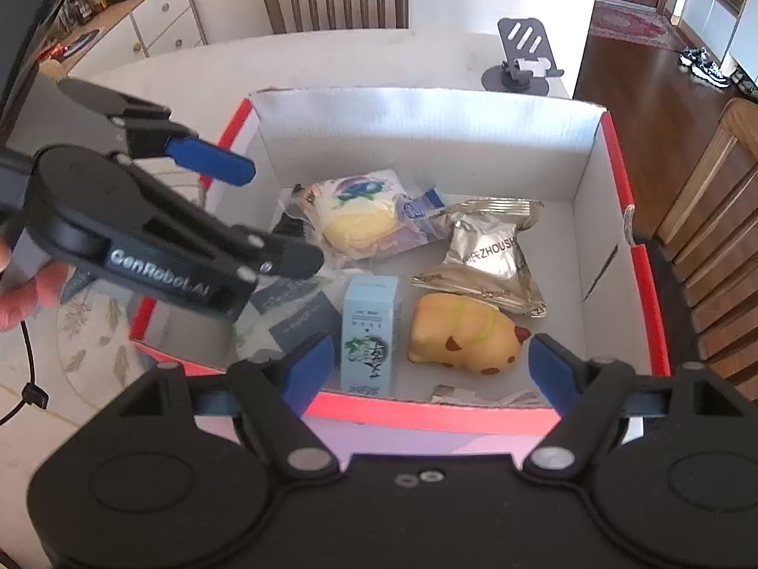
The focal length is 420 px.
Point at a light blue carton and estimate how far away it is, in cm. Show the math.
Pixel: (370, 331)
Edges: (341, 334), (395, 337)
Span in pixels = sqrt((395 - 341)**2 + (337 - 334)**2) = 54 px
Physical span ~ 3.1 cm
Depth = focal length * physical span / span in pixels = 420 * 3.1 / 54 = 24.1 cm
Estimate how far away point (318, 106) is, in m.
0.277
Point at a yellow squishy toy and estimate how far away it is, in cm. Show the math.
Pixel: (464, 331)
Edges: (462, 369), (475, 298)
Span in pixels = sqrt((475 - 462)**2 + (369 - 298)**2) = 72 px
Physical span ~ 4.3 cm
Depth = focal length * physical span / span in pixels = 420 * 4.3 / 72 = 25.1 cm
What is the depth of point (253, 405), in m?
0.069
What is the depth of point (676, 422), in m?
0.062
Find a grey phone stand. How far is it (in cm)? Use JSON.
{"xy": [522, 54], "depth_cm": 38.9}
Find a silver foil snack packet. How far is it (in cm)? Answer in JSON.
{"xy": [489, 254], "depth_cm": 26.7}
